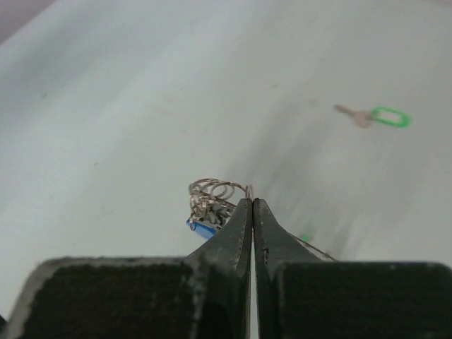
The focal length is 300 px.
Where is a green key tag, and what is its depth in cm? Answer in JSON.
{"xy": [392, 116], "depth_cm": 40.3}
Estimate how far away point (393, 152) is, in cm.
38.1
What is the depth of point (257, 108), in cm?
42.9
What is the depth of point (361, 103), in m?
0.417
